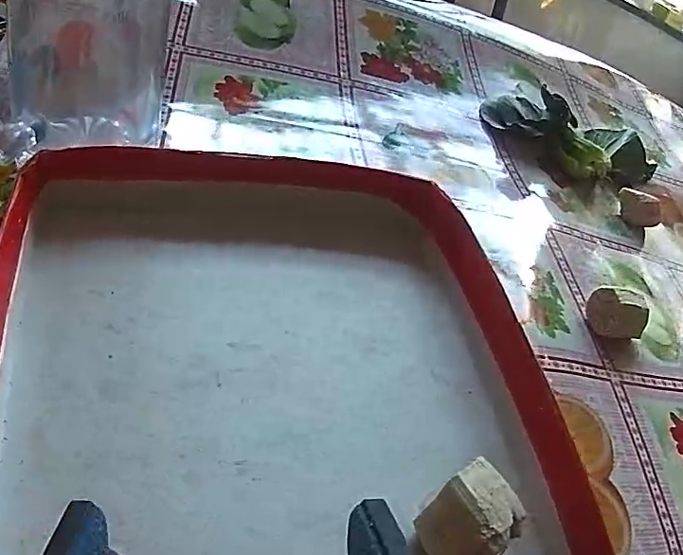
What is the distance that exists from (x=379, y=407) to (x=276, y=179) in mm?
125

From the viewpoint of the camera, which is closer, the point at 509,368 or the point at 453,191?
the point at 509,368

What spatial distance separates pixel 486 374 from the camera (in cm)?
25.0

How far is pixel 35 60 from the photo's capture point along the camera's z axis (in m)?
0.227

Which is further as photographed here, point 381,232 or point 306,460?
point 381,232

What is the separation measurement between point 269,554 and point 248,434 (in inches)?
1.78

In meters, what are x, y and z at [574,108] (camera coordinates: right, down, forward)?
(0.234, -0.170, 0.530)

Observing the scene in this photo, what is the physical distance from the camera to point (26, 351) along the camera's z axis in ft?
0.625

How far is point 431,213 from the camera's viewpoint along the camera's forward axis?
0.304 meters

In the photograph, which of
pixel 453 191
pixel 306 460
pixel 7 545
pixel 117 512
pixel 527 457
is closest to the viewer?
pixel 7 545

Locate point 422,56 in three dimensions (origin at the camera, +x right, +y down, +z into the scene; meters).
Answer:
(0.074, -0.189, 0.474)

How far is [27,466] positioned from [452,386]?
16.9cm

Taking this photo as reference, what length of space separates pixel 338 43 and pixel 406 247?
0.228 meters

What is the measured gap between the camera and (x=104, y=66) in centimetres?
24.5

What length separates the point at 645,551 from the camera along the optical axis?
8.22 inches

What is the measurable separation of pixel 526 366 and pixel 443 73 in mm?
320

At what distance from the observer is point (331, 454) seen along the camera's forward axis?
0.200 m

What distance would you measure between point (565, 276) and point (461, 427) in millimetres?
156

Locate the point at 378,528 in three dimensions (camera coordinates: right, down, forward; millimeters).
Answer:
(8, 46, 103)

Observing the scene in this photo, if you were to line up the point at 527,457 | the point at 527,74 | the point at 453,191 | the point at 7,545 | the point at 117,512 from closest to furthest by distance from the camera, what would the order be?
the point at 7,545 < the point at 117,512 < the point at 527,457 < the point at 453,191 < the point at 527,74

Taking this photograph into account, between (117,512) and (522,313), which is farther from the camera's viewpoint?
(522,313)

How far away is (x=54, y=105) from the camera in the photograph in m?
0.243

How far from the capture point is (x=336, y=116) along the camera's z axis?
0.396 metres
